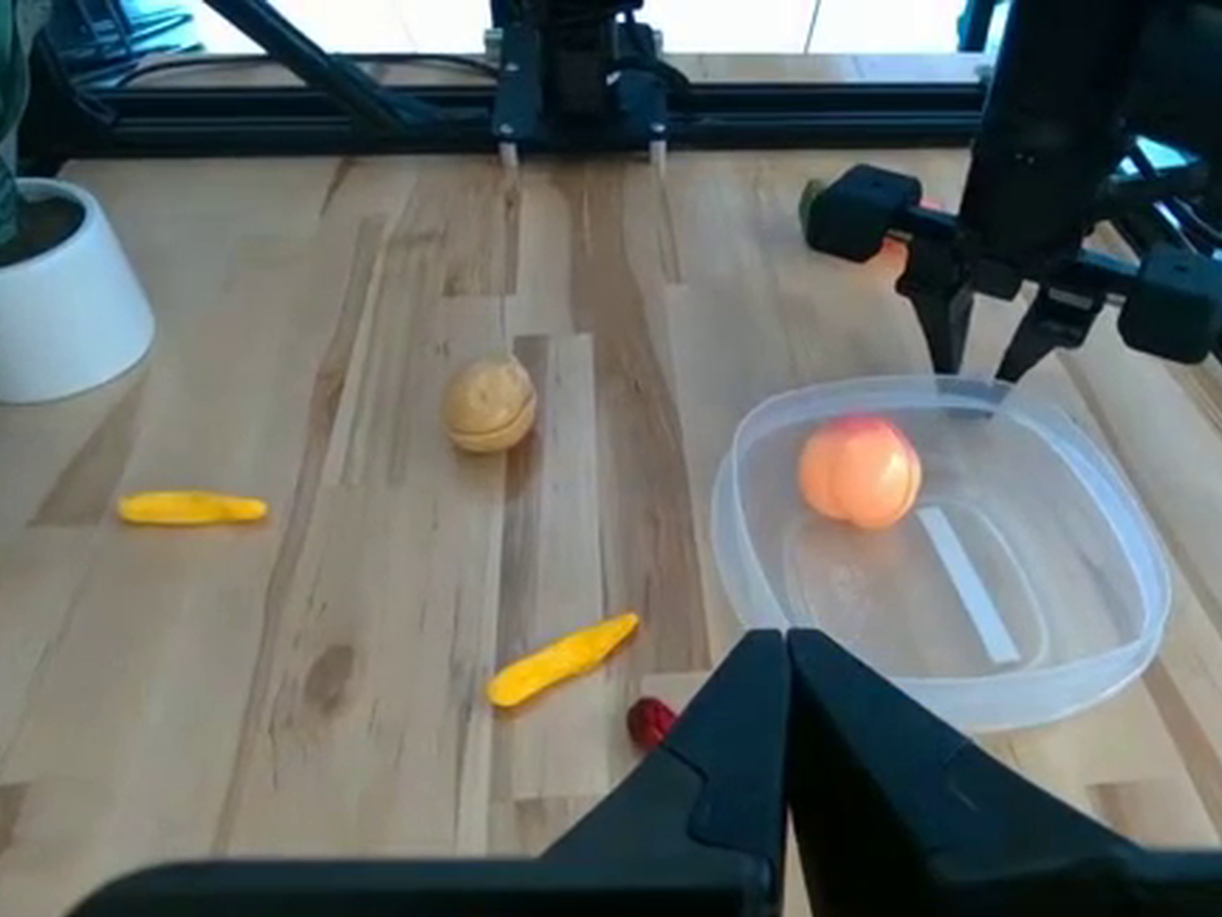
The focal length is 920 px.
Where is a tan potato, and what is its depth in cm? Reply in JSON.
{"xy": [495, 402], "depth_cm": 43.0}
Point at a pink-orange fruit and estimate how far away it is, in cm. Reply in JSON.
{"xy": [859, 469], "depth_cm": 40.8}
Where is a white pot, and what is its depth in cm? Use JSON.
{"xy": [15, 294], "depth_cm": 41.8}
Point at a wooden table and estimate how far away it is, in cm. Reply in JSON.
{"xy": [354, 314], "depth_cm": 52.4}
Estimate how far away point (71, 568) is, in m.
0.389
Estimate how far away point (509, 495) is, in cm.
43.0
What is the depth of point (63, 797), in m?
0.319
